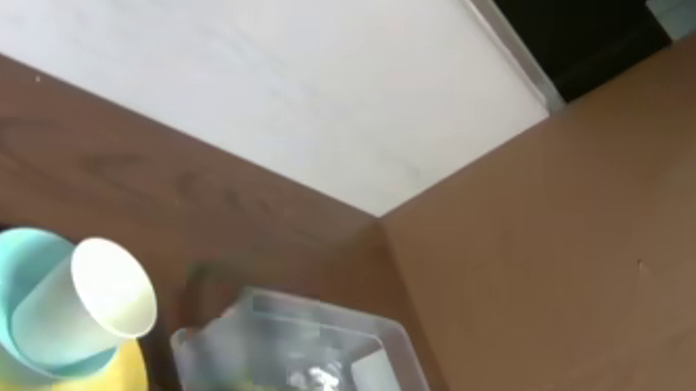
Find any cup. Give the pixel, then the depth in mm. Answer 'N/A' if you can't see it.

(70,291), 440 mm

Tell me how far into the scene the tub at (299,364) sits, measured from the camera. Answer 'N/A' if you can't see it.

Approximately 738 mm.

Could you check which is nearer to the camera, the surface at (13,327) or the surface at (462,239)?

The surface at (13,327).

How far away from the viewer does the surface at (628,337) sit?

Approximately 1015 mm.

